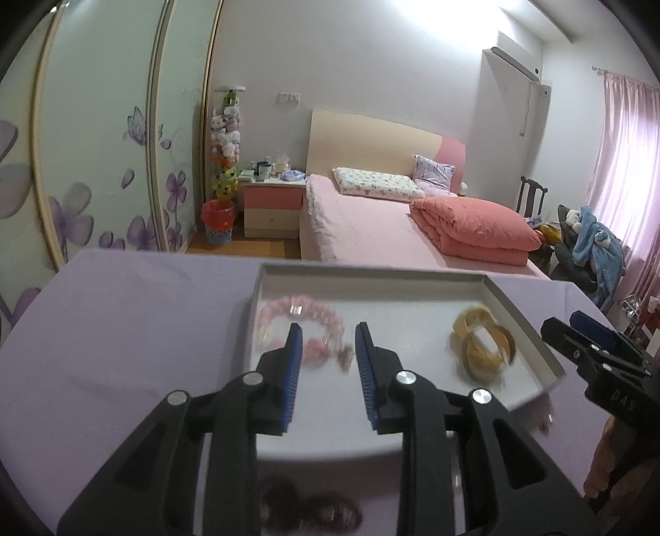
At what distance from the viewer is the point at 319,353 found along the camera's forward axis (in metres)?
0.221

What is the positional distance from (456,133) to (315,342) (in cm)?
253.4

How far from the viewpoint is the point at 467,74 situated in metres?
1.623

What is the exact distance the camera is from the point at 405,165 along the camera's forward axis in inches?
80.24

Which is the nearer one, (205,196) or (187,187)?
(187,187)

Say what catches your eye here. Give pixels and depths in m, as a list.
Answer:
- lilac tablecloth [124,330]: 0.200 m

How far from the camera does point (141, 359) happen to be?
18.0 cm

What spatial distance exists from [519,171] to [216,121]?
10.421 ft

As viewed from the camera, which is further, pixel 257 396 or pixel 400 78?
pixel 400 78

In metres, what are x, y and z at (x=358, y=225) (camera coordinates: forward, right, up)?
(1.305, 0.155, 0.223)

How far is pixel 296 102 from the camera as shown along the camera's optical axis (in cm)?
172.1

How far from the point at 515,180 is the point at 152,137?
3429 millimetres

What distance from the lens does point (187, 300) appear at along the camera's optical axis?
0.260 m

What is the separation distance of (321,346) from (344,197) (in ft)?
5.010

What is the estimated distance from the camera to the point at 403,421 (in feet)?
0.214

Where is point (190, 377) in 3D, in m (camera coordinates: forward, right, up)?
(0.181, -0.120, -0.095)

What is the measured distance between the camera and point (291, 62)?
1.521m

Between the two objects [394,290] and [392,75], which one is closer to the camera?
[394,290]
